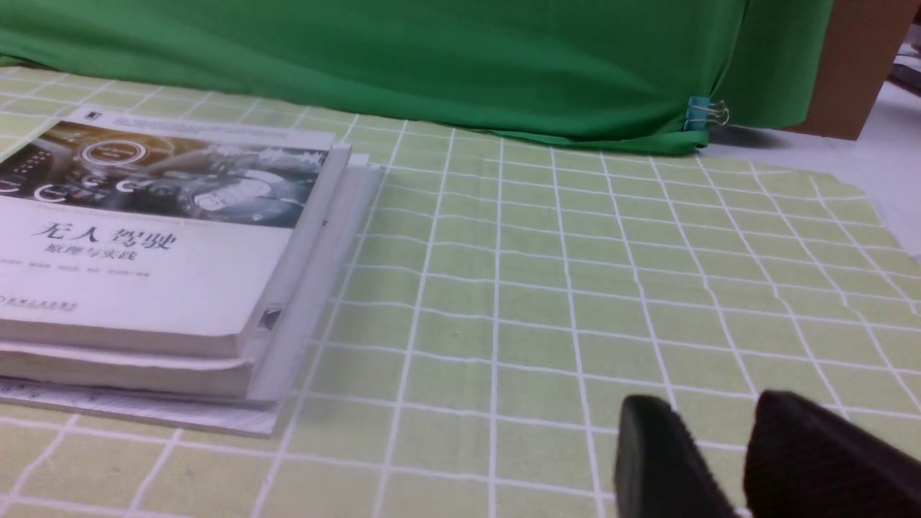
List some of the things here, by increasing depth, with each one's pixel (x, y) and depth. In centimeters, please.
1. white book: [253, 376]; 30.3 cm
2. white book: [293, 332]; 33.6 cm
3. white book: [119, 232]; 36.6 cm
4. green cloth: [616, 75]; 59.1 cm
5. teal binder clip: [700, 111]; 59.6 cm
6. green cloth: [769, 80]; 60.3 cm
7. brown cardboard box: [863, 38]; 60.6 cm

